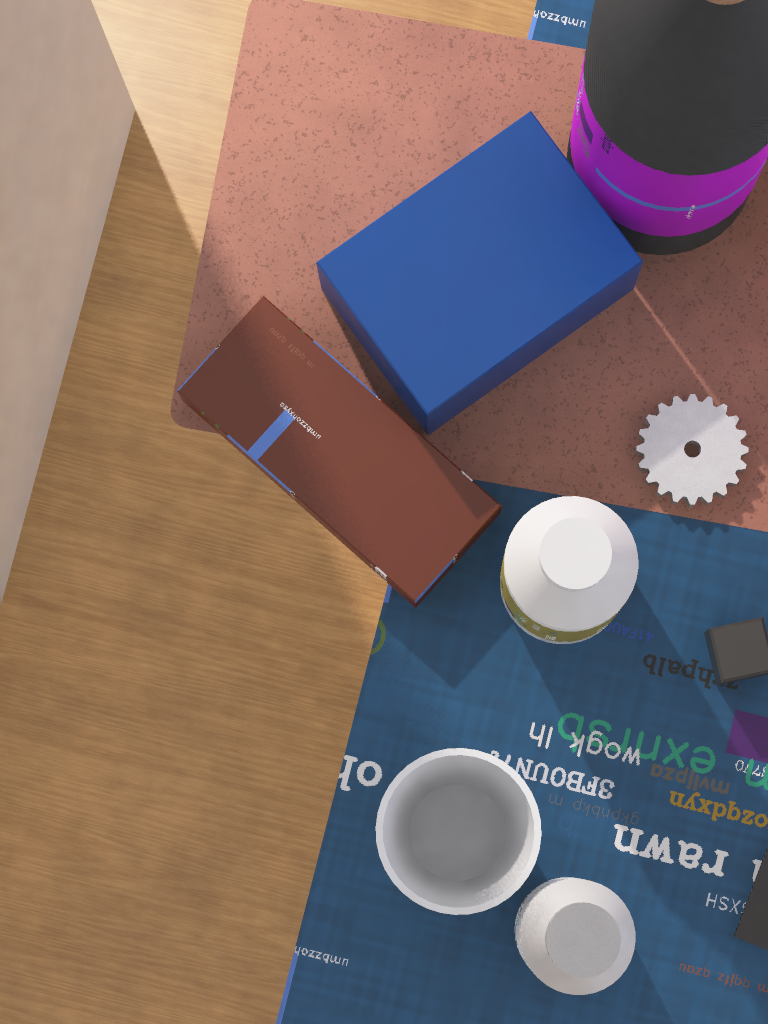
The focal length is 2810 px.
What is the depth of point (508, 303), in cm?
124.2
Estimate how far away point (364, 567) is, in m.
2.029
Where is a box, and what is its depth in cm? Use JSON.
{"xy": [479, 272], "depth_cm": 124.4}
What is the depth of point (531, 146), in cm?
125.0
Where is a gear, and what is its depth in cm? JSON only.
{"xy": [686, 469], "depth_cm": 128.4}
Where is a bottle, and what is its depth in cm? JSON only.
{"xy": [575, 935], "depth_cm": 113.0}
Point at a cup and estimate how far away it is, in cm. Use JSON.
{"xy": [458, 831], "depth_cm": 127.3}
